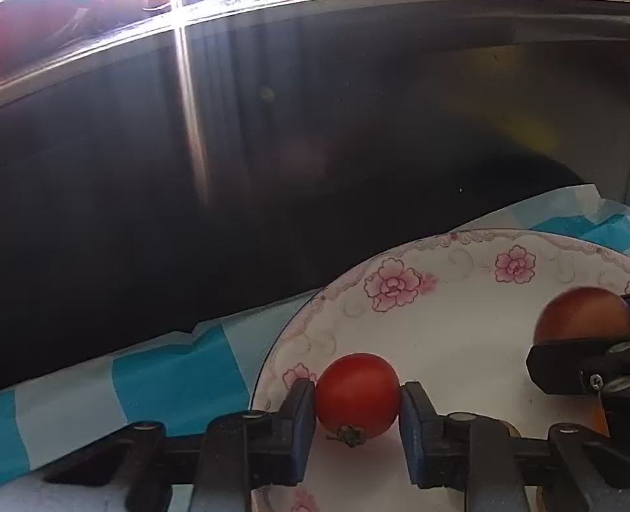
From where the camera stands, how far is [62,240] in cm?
17.8

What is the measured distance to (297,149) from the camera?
0.634 feet

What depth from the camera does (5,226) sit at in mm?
165

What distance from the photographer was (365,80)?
7.26 inches

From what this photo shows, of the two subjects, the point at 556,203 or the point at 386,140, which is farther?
the point at 556,203

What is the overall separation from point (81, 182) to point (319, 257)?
11.1cm

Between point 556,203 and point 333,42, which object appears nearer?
point 333,42

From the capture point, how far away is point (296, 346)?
0.18 metres

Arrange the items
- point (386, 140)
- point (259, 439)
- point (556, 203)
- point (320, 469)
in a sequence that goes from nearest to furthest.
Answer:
point (259, 439) < point (320, 469) < point (386, 140) < point (556, 203)

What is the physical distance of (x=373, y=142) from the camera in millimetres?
204

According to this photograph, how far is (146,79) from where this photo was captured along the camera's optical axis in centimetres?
15.4

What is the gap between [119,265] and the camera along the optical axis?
0.19 metres

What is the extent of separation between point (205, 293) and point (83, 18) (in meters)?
0.16

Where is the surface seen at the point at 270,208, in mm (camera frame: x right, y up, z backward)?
(-19, 20, -204)

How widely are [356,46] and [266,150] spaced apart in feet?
0.17

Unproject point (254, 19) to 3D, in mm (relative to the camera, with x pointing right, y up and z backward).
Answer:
(-22, 82, -154)

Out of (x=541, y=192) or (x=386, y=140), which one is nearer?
(x=386, y=140)

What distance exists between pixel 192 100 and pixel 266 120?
30 mm

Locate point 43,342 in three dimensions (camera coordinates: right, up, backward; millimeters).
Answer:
(-127, -39, -199)

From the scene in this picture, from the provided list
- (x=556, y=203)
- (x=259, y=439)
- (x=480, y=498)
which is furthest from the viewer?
(x=556, y=203)

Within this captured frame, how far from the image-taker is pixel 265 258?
216 mm

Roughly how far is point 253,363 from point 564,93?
206mm

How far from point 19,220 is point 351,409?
143mm
